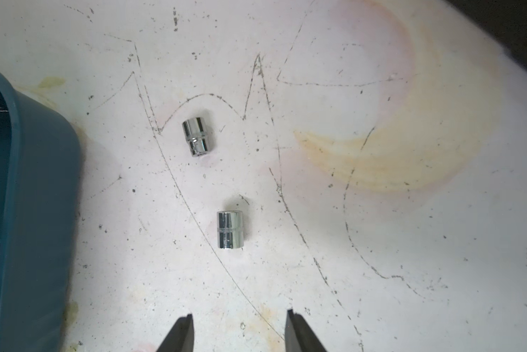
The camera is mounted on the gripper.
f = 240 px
the smooth round socket at (230, 229) offset from the jaw tips along pointing direction - 8.3 centimetres
the stepped socket at (198, 137) z-depth - 18.0 centimetres
gripper-frame up/down to the stepped socket at (198, 137) - up 4.3 centimetres
